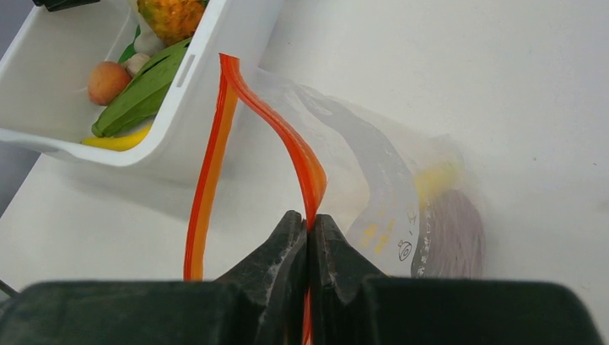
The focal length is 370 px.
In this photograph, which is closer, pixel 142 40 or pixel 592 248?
pixel 592 248

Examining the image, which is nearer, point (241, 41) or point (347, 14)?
point (241, 41)

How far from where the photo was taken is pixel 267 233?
0.430 metres

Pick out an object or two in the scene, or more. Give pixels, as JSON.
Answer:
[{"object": "zipper", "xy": [297, 151]}]

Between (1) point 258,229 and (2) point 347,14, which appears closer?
(1) point 258,229

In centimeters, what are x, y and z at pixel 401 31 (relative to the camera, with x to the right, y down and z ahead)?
(12.6, -18.3, 46.8)

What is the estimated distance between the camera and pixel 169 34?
532 millimetres

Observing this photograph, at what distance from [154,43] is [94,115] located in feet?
0.494

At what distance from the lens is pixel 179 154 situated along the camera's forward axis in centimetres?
38.2

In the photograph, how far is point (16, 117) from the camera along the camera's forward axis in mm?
490

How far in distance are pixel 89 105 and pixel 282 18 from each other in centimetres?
33.0

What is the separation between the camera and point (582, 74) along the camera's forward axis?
37.4 cm

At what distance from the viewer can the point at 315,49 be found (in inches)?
19.84

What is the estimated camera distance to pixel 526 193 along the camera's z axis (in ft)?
1.156

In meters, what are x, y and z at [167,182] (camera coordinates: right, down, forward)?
(-0.189, 0.014, 0.506)

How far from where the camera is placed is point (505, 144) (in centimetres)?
37.5

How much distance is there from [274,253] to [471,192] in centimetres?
32.5

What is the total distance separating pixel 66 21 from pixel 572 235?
0.684 m
